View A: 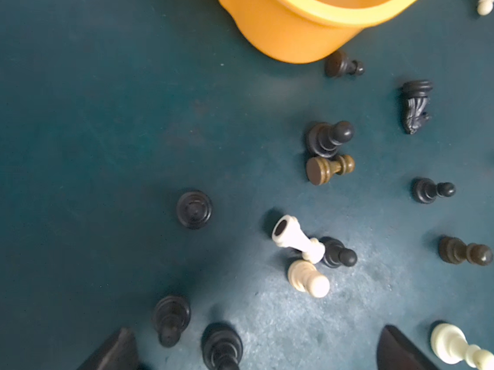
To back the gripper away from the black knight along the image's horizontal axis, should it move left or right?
Left.
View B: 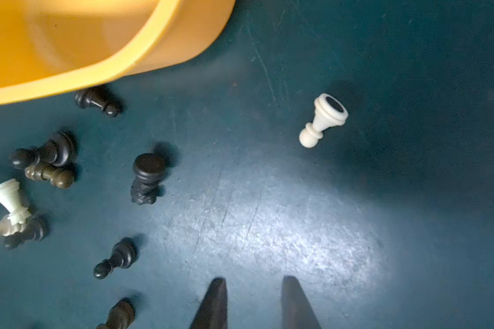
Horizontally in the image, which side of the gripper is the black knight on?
Left.
